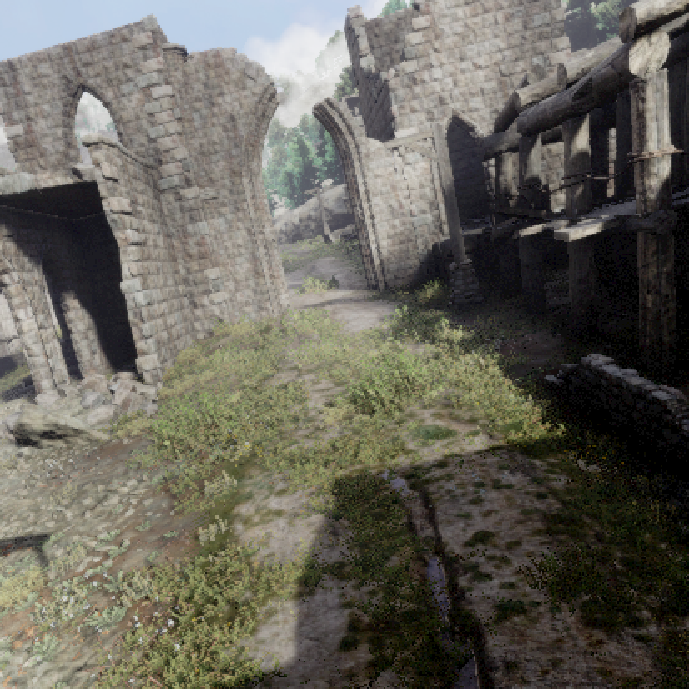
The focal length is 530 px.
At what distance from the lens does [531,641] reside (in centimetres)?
411

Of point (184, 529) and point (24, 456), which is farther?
point (24, 456)

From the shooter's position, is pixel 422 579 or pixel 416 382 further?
pixel 416 382

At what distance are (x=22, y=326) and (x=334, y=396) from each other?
947cm

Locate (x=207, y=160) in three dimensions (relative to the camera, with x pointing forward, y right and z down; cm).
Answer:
(1829, -484, -640)

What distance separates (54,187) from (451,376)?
36.2 feet

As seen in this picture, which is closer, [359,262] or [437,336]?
[437,336]

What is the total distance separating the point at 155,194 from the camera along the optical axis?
57.1ft

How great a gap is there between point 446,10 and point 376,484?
17510 mm

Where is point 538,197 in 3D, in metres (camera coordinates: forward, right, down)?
(12.49, 4.19, -3.24)

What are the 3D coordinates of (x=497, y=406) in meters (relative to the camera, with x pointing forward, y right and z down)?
(8.12, 2.19, 0.91)

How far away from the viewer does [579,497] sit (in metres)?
5.62

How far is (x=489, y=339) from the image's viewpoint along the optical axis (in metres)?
11.6

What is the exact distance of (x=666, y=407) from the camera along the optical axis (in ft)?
19.5

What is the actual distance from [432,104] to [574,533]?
16.8 m

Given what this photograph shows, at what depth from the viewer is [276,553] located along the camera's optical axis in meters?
5.64

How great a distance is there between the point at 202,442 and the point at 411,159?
13.5 m

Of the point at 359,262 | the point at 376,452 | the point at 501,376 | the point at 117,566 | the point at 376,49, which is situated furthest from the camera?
the point at 359,262

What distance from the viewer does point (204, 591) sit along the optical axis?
5342 millimetres

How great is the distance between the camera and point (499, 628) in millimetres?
4288

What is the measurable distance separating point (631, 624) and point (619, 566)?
0.70m

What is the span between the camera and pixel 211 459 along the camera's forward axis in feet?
28.3

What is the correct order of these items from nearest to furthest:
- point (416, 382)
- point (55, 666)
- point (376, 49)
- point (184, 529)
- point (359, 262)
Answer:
point (55, 666)
point (184, 529)
point (416, 382)
point (376, 49)
point (359, 262)
